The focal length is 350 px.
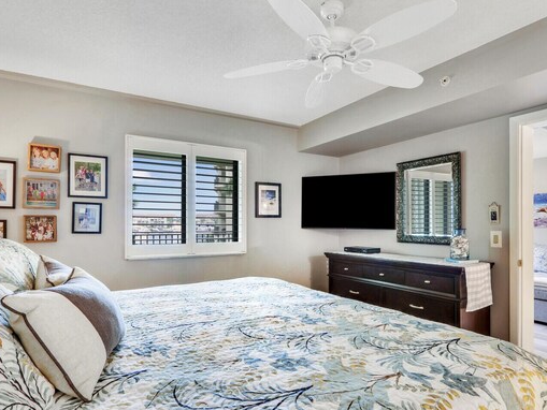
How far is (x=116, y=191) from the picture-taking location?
3430mm

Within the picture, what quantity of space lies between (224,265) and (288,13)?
2921 millimetres

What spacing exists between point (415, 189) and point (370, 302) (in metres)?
1.34

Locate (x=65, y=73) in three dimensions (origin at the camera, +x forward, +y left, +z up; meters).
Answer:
(2.98, 1.76, 1.11)

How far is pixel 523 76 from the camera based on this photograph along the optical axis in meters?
2.21

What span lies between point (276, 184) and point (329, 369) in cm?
338

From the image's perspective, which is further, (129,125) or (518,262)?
(129,125)

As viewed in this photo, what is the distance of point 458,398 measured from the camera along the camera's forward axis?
36.4 inches

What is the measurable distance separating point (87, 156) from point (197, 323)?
7.86ft

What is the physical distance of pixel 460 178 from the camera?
11.0ft

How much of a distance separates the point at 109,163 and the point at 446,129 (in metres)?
3.36

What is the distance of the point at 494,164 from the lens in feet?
10.0

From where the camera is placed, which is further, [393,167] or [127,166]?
[393,167]

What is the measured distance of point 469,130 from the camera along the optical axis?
328cm

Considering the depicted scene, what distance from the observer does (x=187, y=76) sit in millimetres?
3023

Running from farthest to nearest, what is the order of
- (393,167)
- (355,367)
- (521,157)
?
(393,167), (521,157), (355,367)

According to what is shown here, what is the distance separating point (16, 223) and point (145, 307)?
1.90 metres

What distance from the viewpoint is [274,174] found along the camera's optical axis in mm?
4385

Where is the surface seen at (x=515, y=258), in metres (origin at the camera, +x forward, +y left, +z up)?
(2.86, -2.04, -0.45)

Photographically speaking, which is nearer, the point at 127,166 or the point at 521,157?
the point at 521,157

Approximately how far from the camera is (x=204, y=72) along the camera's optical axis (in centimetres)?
293

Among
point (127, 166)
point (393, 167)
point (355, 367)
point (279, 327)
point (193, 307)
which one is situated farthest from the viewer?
point (393, 167)

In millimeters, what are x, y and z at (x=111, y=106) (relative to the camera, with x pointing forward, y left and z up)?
(3432, 1584, 960)
